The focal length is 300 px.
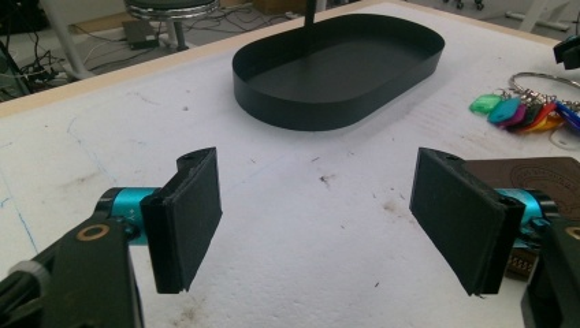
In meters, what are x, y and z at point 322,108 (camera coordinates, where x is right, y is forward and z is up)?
(0.027, 0.255, 0.048)

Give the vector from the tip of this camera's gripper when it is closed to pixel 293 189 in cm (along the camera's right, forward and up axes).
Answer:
(-0.7, 10.6, -1.1)

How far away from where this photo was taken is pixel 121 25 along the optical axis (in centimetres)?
210.4

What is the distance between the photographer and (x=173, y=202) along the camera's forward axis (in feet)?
0.24

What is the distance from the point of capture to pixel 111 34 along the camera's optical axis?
6.661ft

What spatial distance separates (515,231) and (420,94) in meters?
0.29

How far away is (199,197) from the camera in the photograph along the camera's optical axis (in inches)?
3.45

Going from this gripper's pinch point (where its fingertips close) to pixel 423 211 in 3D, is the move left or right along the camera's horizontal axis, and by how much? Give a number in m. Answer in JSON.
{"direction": "right", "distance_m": 0.039}

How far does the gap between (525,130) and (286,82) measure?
0.24 metres

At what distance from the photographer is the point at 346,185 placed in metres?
0.23

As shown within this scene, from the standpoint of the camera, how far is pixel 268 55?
361mm

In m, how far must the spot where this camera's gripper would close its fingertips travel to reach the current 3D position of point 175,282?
0.06

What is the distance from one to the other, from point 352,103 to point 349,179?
0.07m

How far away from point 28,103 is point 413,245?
38.0 cm

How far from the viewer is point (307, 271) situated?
173 millimetres

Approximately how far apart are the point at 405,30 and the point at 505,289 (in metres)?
0.37

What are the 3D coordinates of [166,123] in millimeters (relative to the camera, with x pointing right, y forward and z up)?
(-114, 272, 37)

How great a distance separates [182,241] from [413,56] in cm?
42.0

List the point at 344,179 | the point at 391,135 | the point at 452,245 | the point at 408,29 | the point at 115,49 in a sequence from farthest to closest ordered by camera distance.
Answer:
the point at 115,49, the point at 408,29, the point at 391,135, the point at 344,179, the point at 452,245

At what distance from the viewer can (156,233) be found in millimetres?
72

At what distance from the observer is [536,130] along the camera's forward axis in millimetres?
287

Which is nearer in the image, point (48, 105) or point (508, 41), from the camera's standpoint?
point (48, 105)

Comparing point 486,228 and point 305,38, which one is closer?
point 486,228

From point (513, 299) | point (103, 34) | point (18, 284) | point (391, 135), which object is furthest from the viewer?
point (103, 34)

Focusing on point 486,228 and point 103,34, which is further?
point 103,34

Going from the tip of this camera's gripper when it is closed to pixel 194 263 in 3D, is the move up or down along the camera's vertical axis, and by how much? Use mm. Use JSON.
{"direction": "down", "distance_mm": 21}

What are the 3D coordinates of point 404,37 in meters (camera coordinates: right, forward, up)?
(0.165, 0.428, 0.184)
